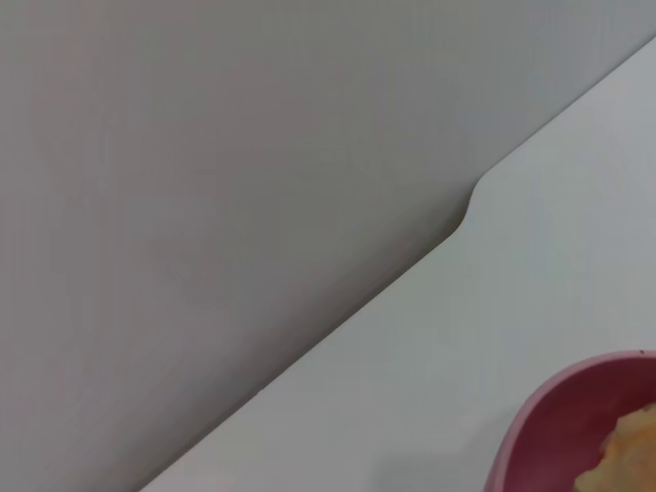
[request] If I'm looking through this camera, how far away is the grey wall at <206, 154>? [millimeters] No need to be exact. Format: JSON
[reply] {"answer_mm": 319}
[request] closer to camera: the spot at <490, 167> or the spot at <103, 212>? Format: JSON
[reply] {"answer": "spot at <103, 212>"}
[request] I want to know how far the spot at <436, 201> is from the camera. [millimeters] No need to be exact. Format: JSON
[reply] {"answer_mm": 451}
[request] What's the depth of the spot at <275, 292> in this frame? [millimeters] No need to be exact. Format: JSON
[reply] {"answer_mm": 401}
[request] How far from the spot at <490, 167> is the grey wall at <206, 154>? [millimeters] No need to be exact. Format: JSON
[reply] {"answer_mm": 238}
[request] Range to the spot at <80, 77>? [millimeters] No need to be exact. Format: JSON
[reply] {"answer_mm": 265}
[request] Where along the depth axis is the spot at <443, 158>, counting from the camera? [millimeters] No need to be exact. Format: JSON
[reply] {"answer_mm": 431}
